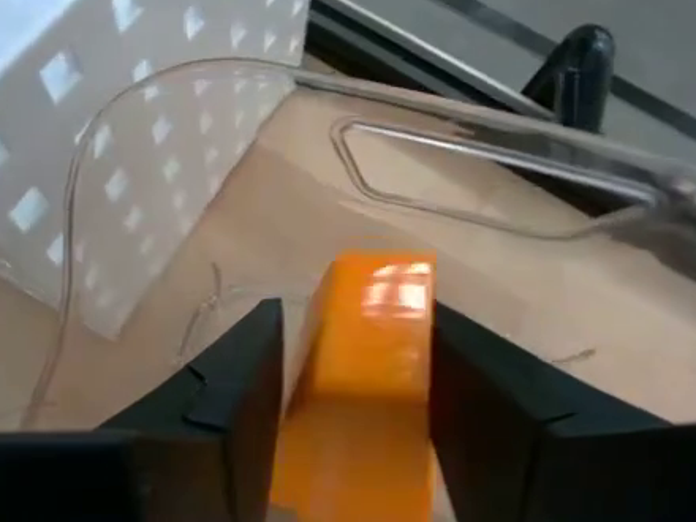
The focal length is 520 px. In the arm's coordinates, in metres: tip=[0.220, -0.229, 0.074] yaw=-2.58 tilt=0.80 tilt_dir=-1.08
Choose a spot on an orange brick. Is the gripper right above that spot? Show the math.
Orange brick: at (369, 329)
Spot straight below the gripper: (356, 328)
Gap right in the picture ≈ -0.002 m
Gap up in the picture ≈ -0.006 m
Picture right, in the arm's axes = (cos(yaw), sin(yaw)) = (cos(-2.58), sin(-2.58)) = (-0.846, -0.533)
Picture up, in the arm's axes = (-sin(yaw), cos(yaw)) = (0.533, -0.846)
Move = gap right × picture right + gap up × picture up = -0.002 × (-0.846, -0.533) + (-0.006) × (0.533, -0.846) = (-0.002, 0.006) m
Target = tip + move = (0.220, -0.229) + (-0.002, 0.006) = (0.218, -0.223) m
Distance to move = √((-0.002)² + 0.006²) = 0.006 m
Lined up (within 0.02 m)? 0.006 < 0.02, so yes
